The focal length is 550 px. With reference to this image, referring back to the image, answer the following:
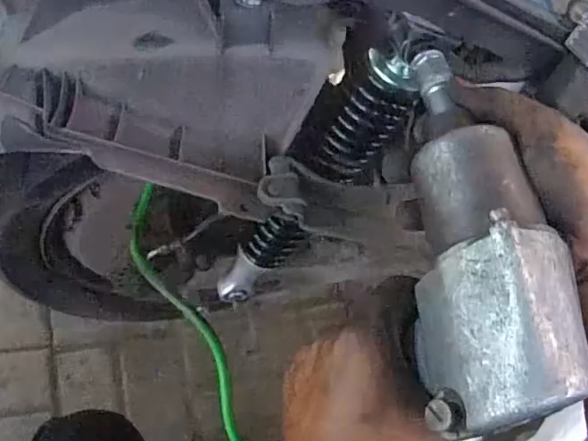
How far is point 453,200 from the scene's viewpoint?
25.1 cm

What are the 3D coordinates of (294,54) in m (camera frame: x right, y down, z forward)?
(0.000, -0.099, 0.318)

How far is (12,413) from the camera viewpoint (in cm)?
77.5

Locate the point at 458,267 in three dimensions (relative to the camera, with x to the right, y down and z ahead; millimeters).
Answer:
(73, 20, 236)

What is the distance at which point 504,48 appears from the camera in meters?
0.315

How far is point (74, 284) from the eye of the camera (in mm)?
630

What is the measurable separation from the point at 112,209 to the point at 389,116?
31.0 cm

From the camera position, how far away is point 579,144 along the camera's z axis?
24.2 centimetres

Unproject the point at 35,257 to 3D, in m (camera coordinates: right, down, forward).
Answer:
(-0.285, 0.038, 0.559)

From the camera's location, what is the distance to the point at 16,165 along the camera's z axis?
449mm

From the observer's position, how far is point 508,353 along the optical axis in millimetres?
210

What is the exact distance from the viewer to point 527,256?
21.9 centimetres

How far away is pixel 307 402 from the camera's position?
0.268 meters
